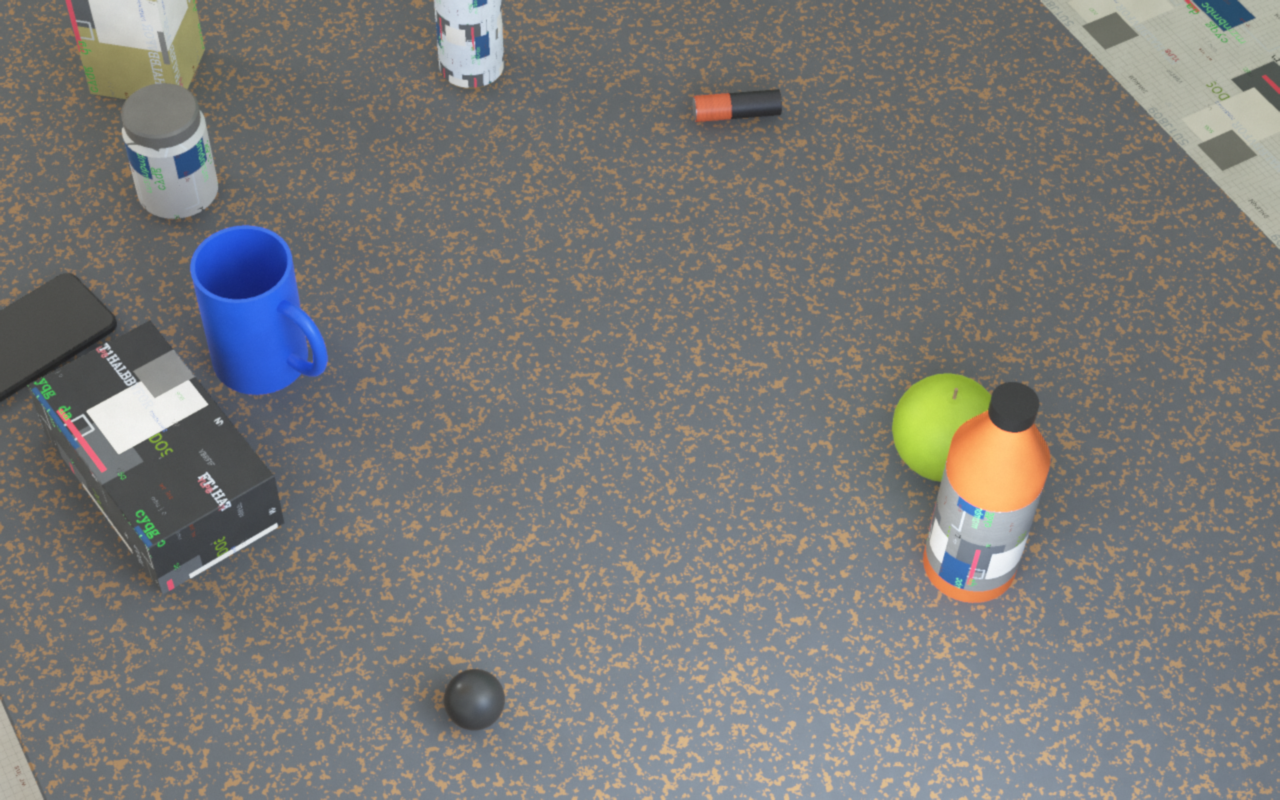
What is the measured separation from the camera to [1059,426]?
1525 mm

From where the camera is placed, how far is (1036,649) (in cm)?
141.5

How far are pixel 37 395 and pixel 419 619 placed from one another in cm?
30.8

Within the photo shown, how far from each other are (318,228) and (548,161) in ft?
0.63

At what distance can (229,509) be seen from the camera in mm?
1405

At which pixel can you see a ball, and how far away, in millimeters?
(474, 699), 1341 millimeters

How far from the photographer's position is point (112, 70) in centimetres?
167.2

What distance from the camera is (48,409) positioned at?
4.726 ft

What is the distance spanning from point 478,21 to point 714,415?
0.38 m

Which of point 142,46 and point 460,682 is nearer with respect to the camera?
point 460,682

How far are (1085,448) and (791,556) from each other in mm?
237

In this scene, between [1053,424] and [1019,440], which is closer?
[1019,440]

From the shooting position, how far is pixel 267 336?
147.7 cm

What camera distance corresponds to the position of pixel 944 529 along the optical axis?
1.39m

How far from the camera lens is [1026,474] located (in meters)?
1.32

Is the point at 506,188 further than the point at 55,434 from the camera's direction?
Yes

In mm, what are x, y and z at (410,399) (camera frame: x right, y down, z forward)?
(-167, 0, 1526)

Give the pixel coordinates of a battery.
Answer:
[737,105]

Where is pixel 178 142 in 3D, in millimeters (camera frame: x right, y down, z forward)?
(-343, -191, 1557)
